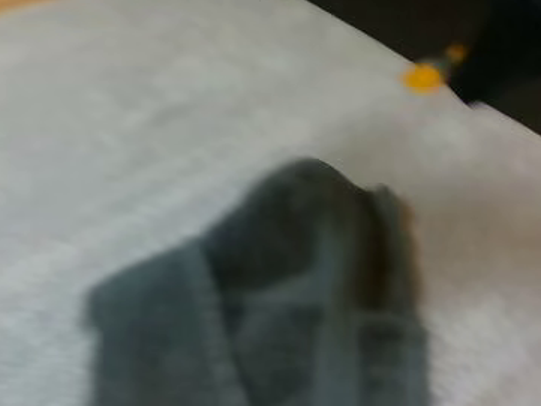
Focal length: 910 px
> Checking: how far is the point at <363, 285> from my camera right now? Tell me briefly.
I'd estimate 512mm.
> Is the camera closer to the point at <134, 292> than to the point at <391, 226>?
yes
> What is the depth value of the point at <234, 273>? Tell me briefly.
I'd estimate 502mm.
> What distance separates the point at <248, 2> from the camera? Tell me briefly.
I'd estimate 754mm.
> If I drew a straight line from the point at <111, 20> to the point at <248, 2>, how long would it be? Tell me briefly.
Estimated: 119mm.
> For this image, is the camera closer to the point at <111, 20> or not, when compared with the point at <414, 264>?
no
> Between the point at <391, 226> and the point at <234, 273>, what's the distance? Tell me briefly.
About 113mm, straight-line.
